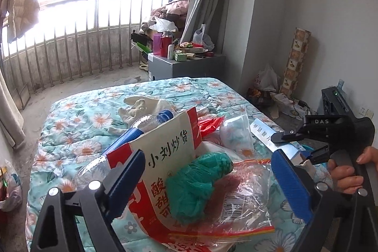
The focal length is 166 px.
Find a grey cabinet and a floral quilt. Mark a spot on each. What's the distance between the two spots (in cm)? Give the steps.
Grey cabinet: at (179, 66), depth ≈ 106.3 cm
Floral quilt: at (79, 120), depth ≈ 32.3 cm
Difference in the image plane ≈ 33.2 cm
Depth difference = 106.3 - 32.3 = 74.0 cm
Distance = √(difference in the image plane² + depth difference²) = √(33.2² + 74.0²) = 81.1 cm
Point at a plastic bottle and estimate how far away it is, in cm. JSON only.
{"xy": [149, 120], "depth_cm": 28.7}
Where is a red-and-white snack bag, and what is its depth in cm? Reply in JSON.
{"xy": [163, 141], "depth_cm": 18.6}
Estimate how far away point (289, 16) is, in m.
1.40
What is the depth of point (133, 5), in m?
1.72
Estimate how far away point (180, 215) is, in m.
0.15
